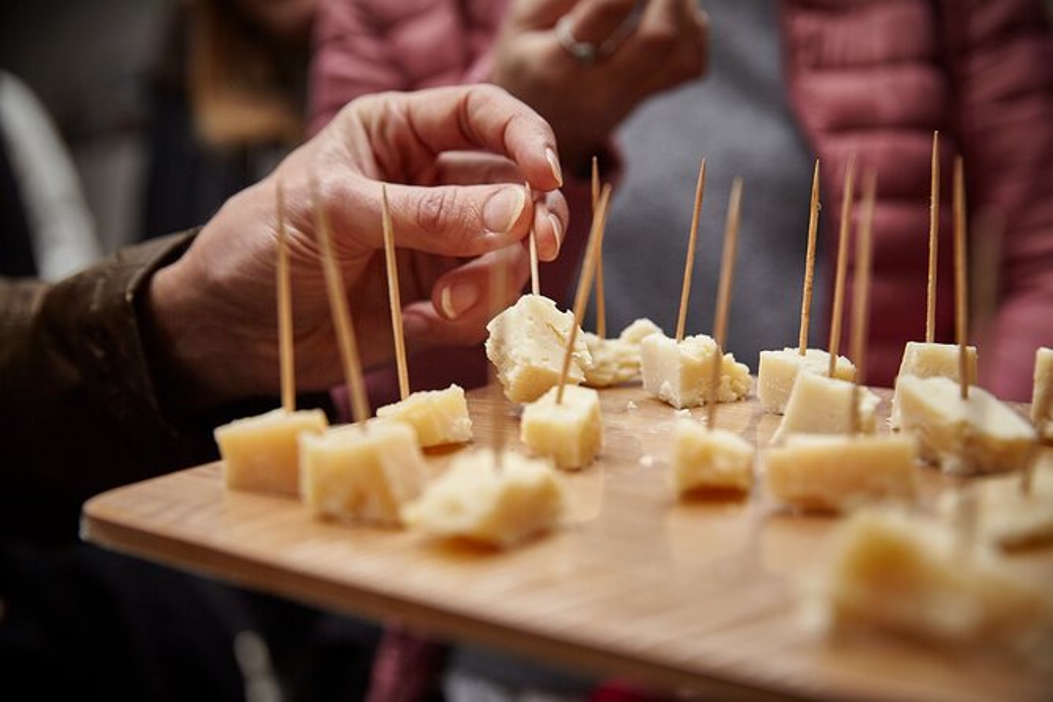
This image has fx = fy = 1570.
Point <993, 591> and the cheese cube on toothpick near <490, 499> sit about 109 mm from each other.
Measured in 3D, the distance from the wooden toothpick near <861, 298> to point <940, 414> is 43 mm.
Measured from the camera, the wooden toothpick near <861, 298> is 376 mm away.
